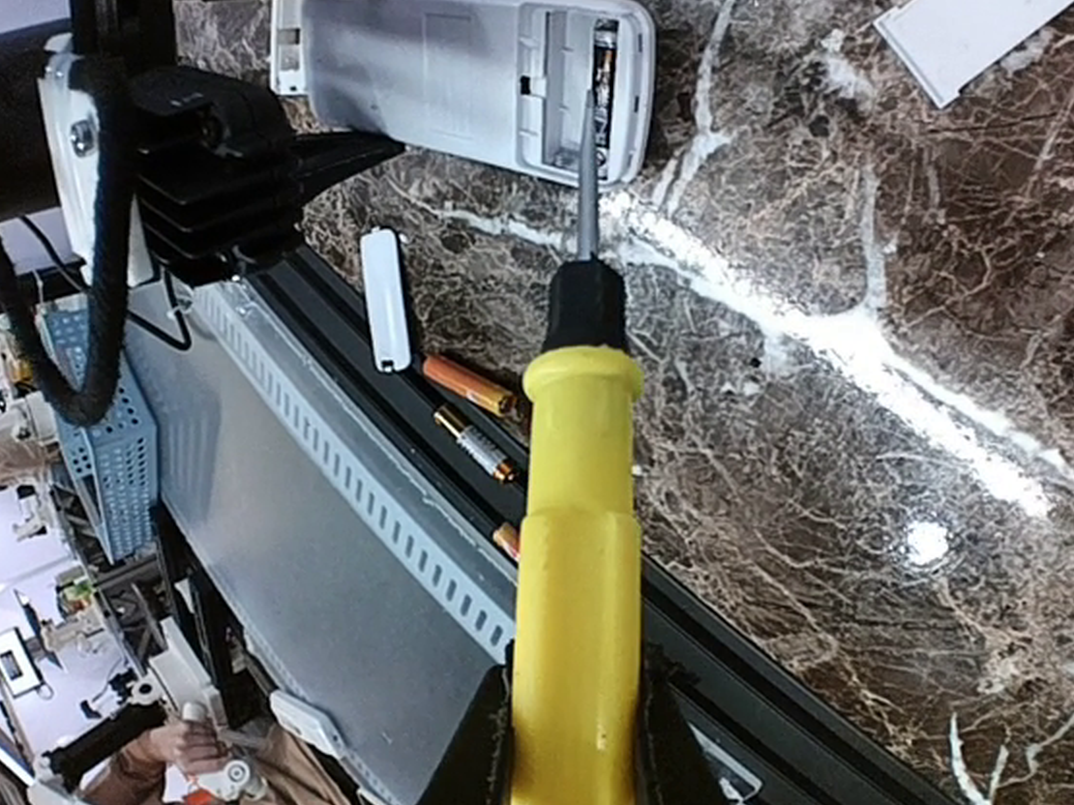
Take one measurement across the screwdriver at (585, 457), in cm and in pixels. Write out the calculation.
Real size ≈ 1.4 cm
Edge pixels: (531, 456), (632, 459)
Size in the image = sqrt((632 - 531)^2 + (459 - 456)^2) = 101 px
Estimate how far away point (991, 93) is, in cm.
12.5
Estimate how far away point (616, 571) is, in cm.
8.2
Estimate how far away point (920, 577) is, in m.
0.167
